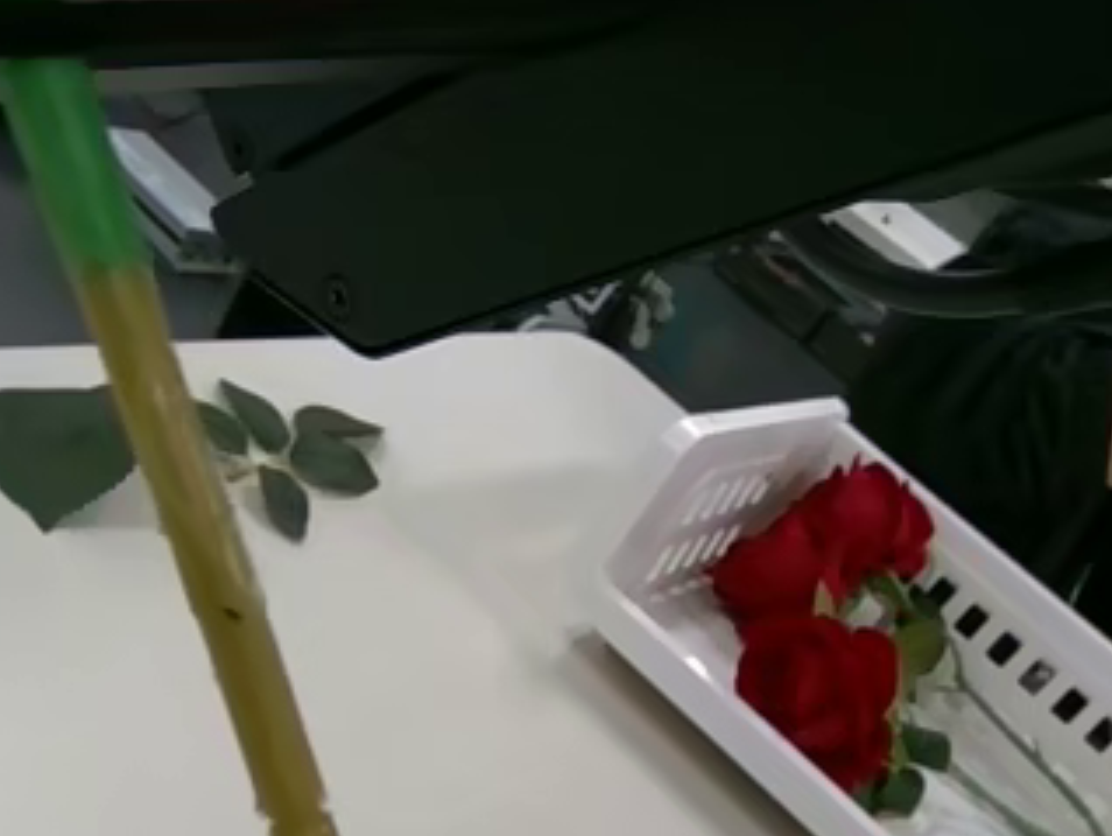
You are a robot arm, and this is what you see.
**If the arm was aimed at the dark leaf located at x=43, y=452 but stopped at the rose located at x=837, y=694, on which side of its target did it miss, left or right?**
right

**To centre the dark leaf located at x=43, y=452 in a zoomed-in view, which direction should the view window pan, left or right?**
left

